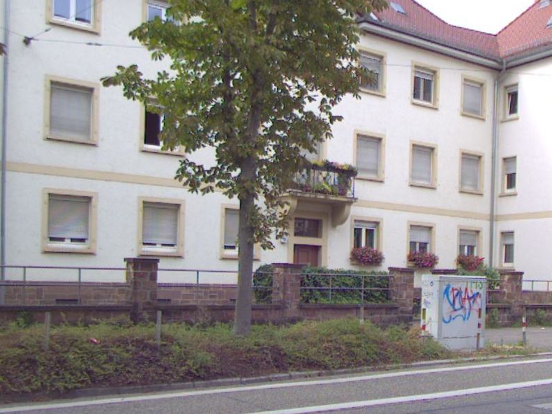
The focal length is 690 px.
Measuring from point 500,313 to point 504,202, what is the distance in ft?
30.6

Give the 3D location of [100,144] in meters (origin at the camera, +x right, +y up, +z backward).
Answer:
(-5.00, 1.67, -20.24)

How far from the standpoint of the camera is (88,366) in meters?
8.78

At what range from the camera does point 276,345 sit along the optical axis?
10683 millimetres

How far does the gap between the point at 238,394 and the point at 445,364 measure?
14.2ft

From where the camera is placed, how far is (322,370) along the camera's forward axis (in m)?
10.3

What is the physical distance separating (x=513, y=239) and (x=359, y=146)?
7.88 m

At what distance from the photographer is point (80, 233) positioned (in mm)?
20077

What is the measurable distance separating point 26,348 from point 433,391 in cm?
517

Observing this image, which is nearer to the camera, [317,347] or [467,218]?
[317,347]

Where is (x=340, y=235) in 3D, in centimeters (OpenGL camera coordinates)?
(233, -101, -2467)

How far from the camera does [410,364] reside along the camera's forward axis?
10.9m

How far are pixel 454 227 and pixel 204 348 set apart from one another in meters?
20.0

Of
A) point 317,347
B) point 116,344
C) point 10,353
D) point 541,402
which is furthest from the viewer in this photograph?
point 317,347

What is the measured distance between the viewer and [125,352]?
30.7ft

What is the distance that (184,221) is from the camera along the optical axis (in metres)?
21.4

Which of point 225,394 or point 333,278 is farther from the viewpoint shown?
point 333,278

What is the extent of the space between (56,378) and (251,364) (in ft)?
9.55

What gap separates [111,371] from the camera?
8.87m

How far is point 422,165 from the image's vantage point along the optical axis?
2719 cm

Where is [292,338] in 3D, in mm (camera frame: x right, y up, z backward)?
(279, -2060, -11114)

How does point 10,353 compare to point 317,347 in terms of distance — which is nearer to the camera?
point 10,353

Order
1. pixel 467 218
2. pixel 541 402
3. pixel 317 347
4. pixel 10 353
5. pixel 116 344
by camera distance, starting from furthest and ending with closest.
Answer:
pixel 467 218, pixel 317 347, pixel 116 344, pixel 10 353, pixel 541 402
